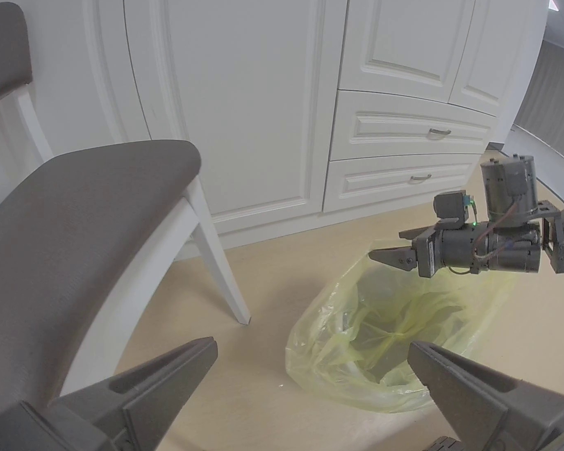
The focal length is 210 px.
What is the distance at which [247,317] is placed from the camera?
0.48 meters

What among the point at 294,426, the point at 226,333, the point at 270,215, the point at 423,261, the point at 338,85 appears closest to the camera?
the point at 423,261

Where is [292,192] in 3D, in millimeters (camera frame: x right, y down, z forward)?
(28, -90, 586)

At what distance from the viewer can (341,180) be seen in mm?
598

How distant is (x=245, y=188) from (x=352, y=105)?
1.077 feet

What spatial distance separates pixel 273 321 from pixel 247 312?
7.1 centimetres

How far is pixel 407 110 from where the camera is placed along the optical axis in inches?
18.83

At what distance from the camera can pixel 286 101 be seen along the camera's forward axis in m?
0.41

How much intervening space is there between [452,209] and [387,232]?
0.54 metres

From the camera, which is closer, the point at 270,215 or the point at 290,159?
the point at 290,159

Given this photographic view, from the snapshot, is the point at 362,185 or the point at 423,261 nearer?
the point at 423,261

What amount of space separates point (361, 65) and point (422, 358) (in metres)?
0.53

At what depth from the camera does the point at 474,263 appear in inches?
7.02

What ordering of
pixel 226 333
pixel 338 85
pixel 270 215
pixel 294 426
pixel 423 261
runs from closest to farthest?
pixel 423 261 < pixel 294 426 < pixel 338 85 < pixel 226 333 < pixel 270 215

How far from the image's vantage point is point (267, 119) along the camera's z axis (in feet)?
1.41

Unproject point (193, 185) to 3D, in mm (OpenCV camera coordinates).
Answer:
(-102, -46, 236)

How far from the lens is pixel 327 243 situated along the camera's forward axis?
0.68 m

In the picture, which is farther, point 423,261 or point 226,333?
point 226,333

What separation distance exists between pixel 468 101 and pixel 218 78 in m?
0.76

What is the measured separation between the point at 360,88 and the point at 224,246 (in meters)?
0.57

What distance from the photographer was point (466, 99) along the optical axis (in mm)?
479

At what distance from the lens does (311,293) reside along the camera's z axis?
555 mm

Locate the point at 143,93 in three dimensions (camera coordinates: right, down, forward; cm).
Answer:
(-26.0, -24.1, 32.3)
